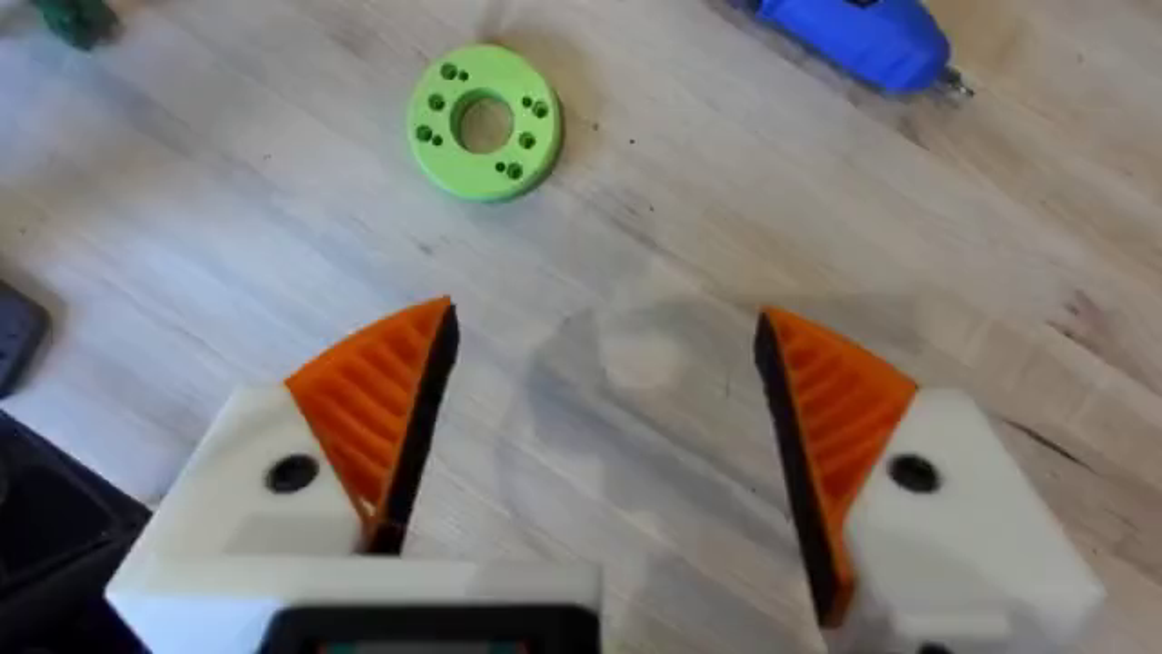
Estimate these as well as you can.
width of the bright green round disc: 8.8 centimetres
